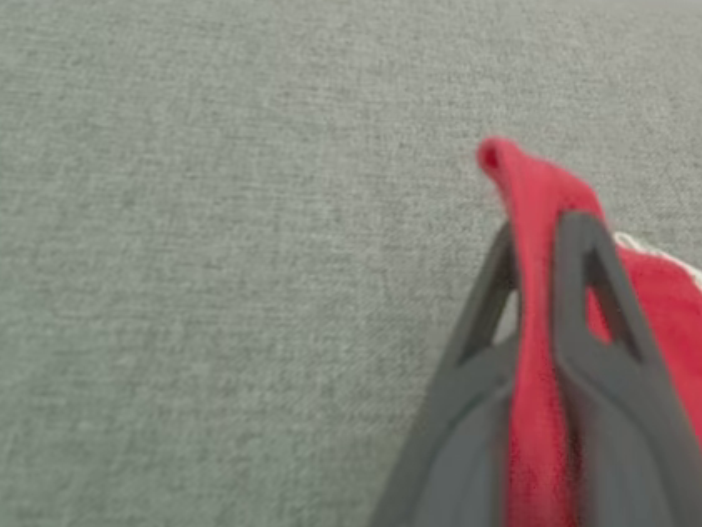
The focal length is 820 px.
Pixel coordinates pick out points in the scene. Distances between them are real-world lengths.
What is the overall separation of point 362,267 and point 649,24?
0.483 ft

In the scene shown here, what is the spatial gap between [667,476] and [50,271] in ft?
0.370

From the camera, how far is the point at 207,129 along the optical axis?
17.6 cm

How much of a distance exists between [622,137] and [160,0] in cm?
12.0

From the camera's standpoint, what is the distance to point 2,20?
19.8 cm

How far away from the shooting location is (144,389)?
13.4 centimetres

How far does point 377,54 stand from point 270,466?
0.115 m

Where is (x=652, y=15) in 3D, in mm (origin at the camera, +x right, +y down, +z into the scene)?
(97, -81, 246)

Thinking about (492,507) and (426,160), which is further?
(426,160)

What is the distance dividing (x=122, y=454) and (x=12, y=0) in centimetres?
12.7

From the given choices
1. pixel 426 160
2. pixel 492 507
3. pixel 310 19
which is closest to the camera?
pixel 492 507

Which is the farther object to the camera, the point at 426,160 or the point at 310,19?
the point at 310,19

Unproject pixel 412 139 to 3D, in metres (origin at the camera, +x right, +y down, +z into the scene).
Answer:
(0.014, -0.028, 0.180)

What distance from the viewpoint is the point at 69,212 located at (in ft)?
0.516

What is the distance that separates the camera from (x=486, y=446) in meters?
0.071

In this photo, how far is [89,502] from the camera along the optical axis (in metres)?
0.122

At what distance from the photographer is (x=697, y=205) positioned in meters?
0.173

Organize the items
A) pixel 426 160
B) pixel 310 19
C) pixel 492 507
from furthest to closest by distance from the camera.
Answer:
pixel 310 19 > pixel 426 160 > pixel 492 507

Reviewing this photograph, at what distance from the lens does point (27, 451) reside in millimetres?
127

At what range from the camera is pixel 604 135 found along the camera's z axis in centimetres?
18.9

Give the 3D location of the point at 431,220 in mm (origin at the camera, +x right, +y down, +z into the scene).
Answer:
(16, -9, 163)

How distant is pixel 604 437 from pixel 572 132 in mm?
129
